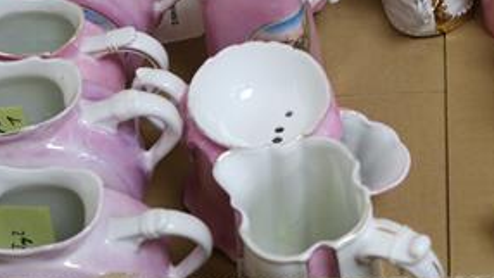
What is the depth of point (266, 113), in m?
0.832
